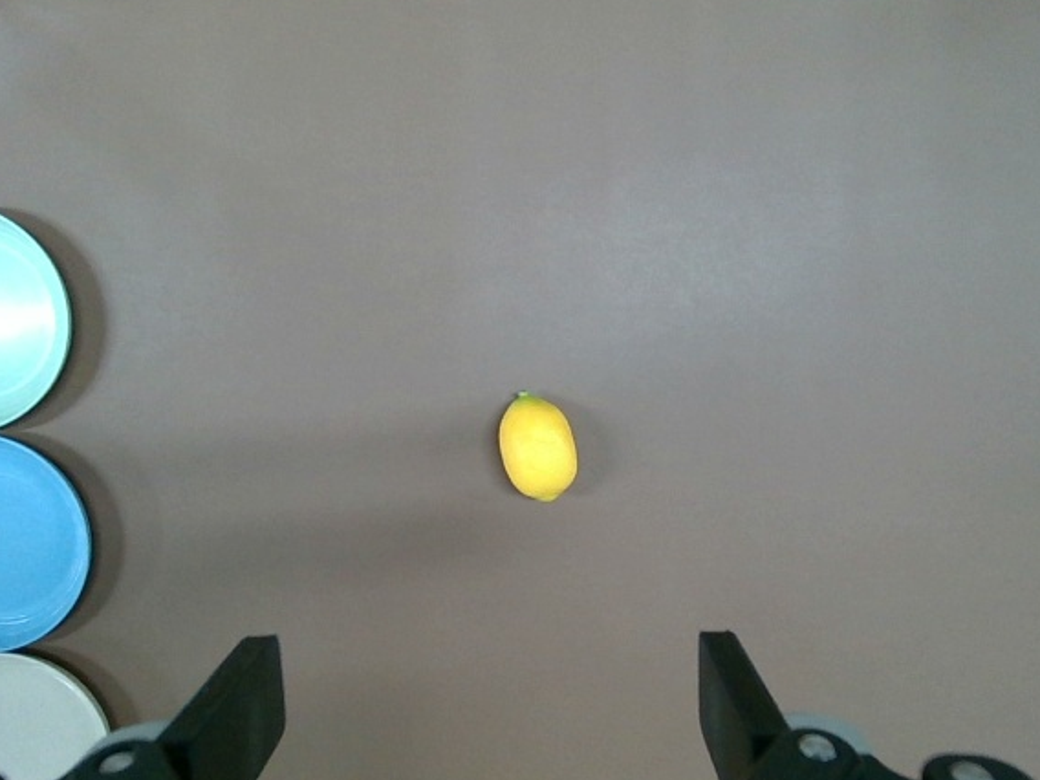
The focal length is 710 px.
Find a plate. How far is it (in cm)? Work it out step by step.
Position in the image: (8, 295)
Edges: (10, 222), (10, 422)
Size in pixels = 422 - 222 = 200 px
True size ≈ 17.3 cm
Depth = focal length * true size / size in pixels = 710 * 17.3 / 200 = 61.4 cm
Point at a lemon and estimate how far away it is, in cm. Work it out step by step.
Position in the image: (537, 442)
Edges: (537, 398), (537, 498)
Size in pixels = 498 - 398 = 100 px
True size ≈ 8.2 cm
Depth = focal length * true size / size in pixels = 710 * 8.2 / 100 = 58.2 cm
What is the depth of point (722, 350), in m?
0.616
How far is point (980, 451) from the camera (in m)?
0.615
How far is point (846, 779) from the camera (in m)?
0.098
